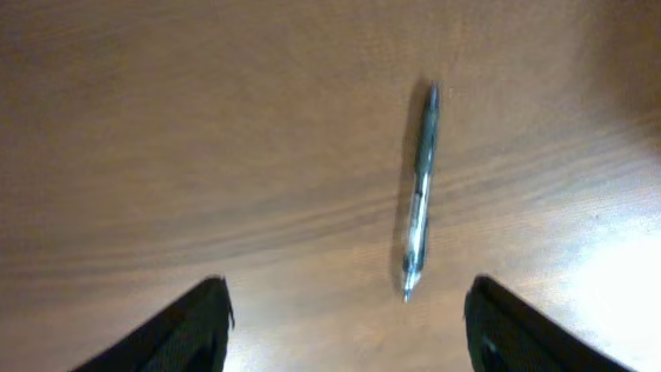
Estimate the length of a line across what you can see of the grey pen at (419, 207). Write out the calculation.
True size ≈ 14.9 cm
Edges: (408, 300), (436, 82)
Size in the image = √((436 − 408)² + (300 − 82)²) = 220 px
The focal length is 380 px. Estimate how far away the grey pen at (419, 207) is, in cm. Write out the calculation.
Depth = focal length × true size / size in the image = 380 × 14.9 / 220 = 25.7 cm
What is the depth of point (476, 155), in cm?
25.2
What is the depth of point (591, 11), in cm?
23.8
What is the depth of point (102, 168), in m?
0.256
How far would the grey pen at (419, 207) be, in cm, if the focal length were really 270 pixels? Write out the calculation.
Depth = focal length × true size / size in the image = 270 × 14.9 / 220 = 18.3 cm
